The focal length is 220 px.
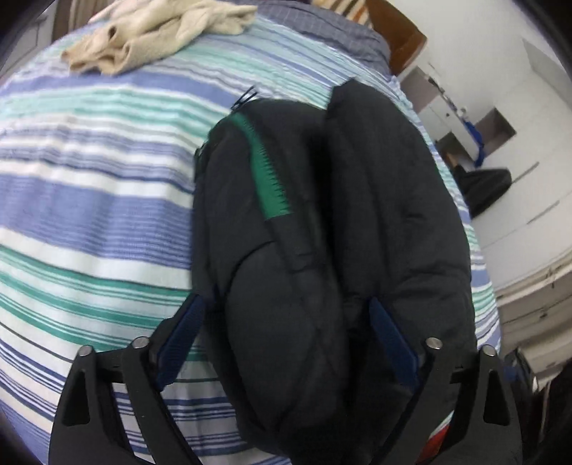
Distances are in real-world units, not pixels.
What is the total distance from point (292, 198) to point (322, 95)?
40.1cm

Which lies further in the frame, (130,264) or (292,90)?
(292,90)

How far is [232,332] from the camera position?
4.19 inches

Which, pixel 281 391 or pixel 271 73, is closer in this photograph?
pixel 281 391

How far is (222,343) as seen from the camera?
4.47 inches

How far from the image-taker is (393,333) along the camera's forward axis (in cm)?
7.7

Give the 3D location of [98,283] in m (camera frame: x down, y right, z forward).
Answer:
(0.030, -0.121, 0.107)

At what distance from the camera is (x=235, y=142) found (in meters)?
0.131

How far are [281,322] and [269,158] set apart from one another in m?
0.087

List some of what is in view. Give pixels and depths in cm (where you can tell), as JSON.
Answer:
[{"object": "green zip strip", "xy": [267, 168], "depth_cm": 11.7}, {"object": "striped bed cover", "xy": [93, 200], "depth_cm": 12.2}, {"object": "dark padded jacket", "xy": [357, 221]}]

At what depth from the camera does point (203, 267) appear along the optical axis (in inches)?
5.10

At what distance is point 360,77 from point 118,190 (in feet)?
3.042

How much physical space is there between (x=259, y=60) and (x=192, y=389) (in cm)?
52.4

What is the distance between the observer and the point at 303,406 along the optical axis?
0.265 ft

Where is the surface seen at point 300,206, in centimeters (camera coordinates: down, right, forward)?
(-1.6, 0.9, 11.2)

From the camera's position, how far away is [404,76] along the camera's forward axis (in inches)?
51.62

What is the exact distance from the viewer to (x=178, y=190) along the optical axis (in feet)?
0.531

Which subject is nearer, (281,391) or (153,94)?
(281,391)
